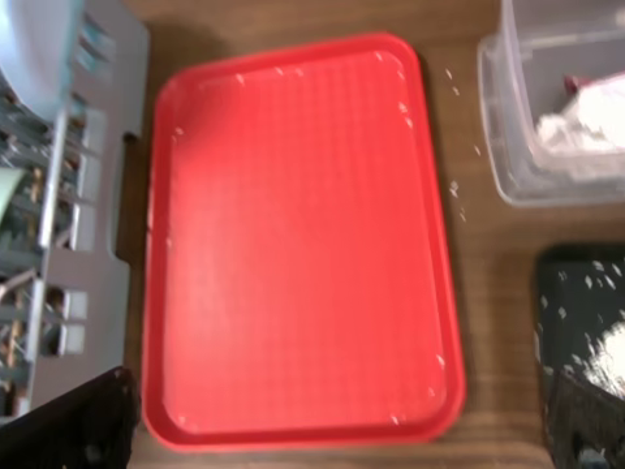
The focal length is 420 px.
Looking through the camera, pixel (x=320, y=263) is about 41.8 centimeters away.
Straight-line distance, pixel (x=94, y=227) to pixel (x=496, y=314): 39.4 centimeters.
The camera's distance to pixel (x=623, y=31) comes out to 40.5 centimeters.
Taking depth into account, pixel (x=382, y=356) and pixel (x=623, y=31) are 40.7 centimeters apart.
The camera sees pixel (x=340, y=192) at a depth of 43.2 centimeters.
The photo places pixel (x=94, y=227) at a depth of 43.0 centimeters.
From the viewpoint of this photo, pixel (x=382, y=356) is 38.2 centimeters away.
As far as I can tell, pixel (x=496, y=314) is 37.2 centimeters from the camera.
